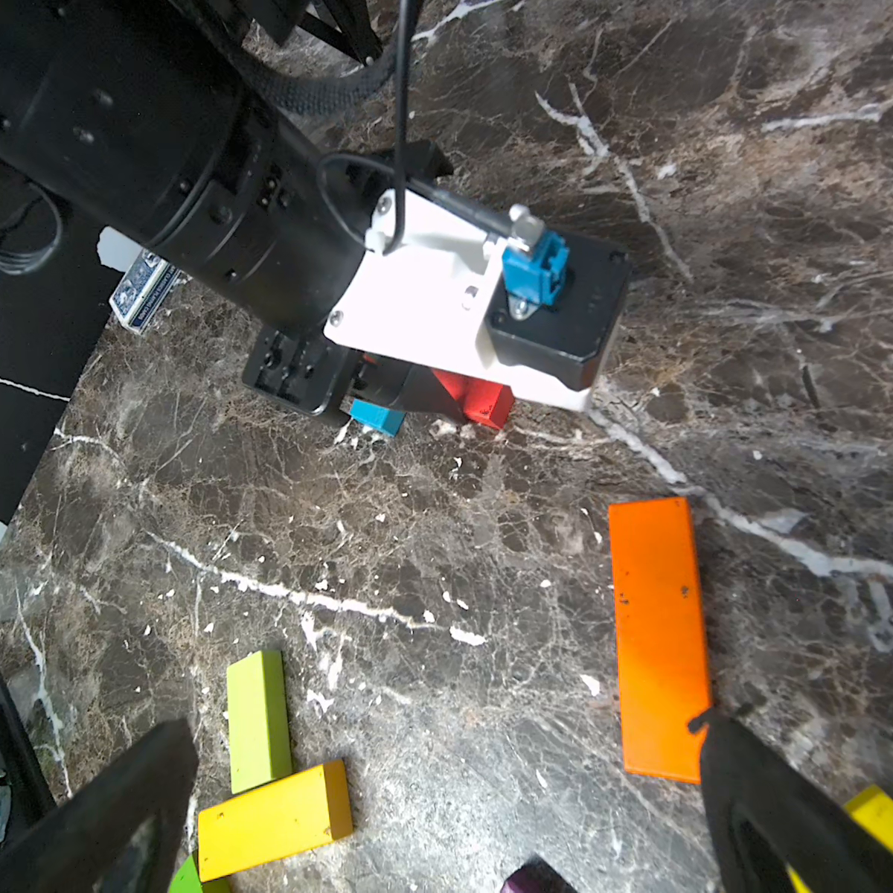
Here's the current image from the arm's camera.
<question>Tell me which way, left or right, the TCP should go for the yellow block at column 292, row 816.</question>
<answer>left</answer>
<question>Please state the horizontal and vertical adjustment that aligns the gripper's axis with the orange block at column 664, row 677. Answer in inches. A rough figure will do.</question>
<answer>right: 3 inches, down: 2 inches</answer>
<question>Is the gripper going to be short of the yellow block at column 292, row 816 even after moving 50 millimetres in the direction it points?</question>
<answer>yep</answer>
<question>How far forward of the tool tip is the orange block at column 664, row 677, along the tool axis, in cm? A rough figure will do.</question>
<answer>6 centimetres</answer>
